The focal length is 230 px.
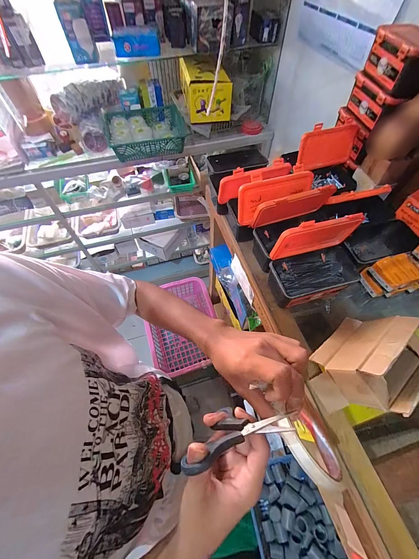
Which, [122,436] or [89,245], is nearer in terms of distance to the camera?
[122,436]

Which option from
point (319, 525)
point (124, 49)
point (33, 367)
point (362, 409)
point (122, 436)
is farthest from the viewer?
point (124, 49)

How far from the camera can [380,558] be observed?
0.275 m

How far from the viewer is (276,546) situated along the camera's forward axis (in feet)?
1.912

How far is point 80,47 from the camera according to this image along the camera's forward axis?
69.4cm

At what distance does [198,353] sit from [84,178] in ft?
3.191

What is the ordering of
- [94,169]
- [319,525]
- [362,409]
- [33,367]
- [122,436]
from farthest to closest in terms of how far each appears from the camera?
[94,169] → [319,525] → [362,409] → [122,436] → [33,367]

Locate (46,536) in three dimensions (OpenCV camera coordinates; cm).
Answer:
(-12.4, 19.6, 17.7)

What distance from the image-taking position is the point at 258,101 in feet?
3.382

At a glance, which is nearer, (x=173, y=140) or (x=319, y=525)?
(x=319, y=525)

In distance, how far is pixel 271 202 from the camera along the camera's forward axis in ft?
1.227

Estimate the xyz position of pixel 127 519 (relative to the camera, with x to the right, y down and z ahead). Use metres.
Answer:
(-0.098, 0.287, 0.277)

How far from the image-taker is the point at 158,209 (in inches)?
51.24

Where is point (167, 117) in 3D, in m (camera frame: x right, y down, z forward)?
(-0.178, -0.685, 0.978)

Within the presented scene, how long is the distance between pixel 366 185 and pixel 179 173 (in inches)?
34.44

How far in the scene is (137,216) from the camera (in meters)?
1.281

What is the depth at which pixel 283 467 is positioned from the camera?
0.667 metres

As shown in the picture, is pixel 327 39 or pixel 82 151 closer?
pixel 327 39

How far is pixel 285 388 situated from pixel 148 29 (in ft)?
3.667

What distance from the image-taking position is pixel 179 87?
1039 millimetres

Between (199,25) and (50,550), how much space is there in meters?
1.141

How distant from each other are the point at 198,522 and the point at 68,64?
1.323m

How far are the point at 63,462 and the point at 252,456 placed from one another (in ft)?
0.576
